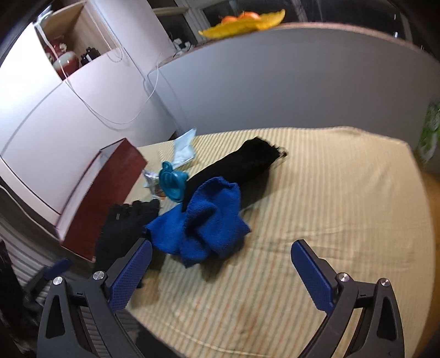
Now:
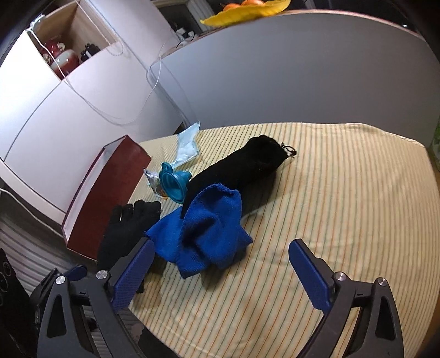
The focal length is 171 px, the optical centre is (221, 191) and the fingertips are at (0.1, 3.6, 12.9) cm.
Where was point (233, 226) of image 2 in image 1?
[232, 217]
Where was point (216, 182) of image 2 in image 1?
[217, 176]
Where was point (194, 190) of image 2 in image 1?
[193, 186]
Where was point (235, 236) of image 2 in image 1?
[234, 227]
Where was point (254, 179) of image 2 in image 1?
[249, 178]
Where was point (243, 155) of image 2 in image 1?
[238, 157]
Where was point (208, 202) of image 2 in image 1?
[209, 194]
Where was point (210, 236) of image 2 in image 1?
[211, 225]
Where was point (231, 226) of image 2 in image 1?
[230, 217]
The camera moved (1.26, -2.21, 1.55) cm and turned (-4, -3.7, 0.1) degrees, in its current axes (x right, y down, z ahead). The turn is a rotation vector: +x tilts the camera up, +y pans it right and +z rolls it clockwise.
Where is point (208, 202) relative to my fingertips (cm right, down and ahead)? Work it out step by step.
Match in image 1: (209, 194)
Lens distortion: small
With the camera's turn undone = (209, 194) rotated by (4, 3.7, -0.1) degrees = (220, 182)
Parallax in y = 182 - 202 = -20 px
Pixels from centre = 182 - 191 = -9 px
Depth = (focal length * move down - pixels from centre * move ahead) / parallax = (171 * (-2.21) - (-9) * 1.55) / (-20) = (-377.91 - (-13.95)) / (-20) = -363.96 / (-20) = 18.2 cm
Right of the camera = (x - centre x) * depth / focal length = (208 - 221) * 18.2 / 171 = -1.4 cm
Down from the camera = (y - centre y) * depth / focal length = (202 - 191) * 18.2 / 171 = 1.2 cm
From the fingertips = (right, down, depth) - fingertips = (-1.4, 1.2, 18.2) - (0.1, 3.6, 12.9) = (-1.5, -2.4, 5.3) cm
Is that point where the fingertips would close? no
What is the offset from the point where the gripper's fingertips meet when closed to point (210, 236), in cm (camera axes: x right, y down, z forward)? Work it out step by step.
Match in image 1: (211, 225)
Lens distortion: small
With the camera's turn undone = (211, 225) rotated by (4, 3.7, -0.1) degrees = (222, 213)
Parallax in y = 213 - 236 = -23 px
Pixels from centre = 213 - 191 = 22 px
Depth = (focal length * move down - pixels from centre * move ahead) / parallax = (171 * (-2.21) - 22 * 1.55) / (-23) = (-377.91 - 34.1) / (-23) = -412.01 / (-23) = 17.9 cm
Right of the camera = (x - centre x) * depth / focal length = (210 - 221) * 17.9 / 171 = -1.2 cm
Down from the camera = (y - centre y) * depth / focal length = (236 - 191) * 17.9 / 171 = 4.7 cm
From the fingertips = (right, down, depth) - fingertips = (-1.2, 4.7, 17.9) - (0.1, 3.6, 12.9) = (-1.3, 1.1, 5.0) cm
Is that point where the fingertips would close? no
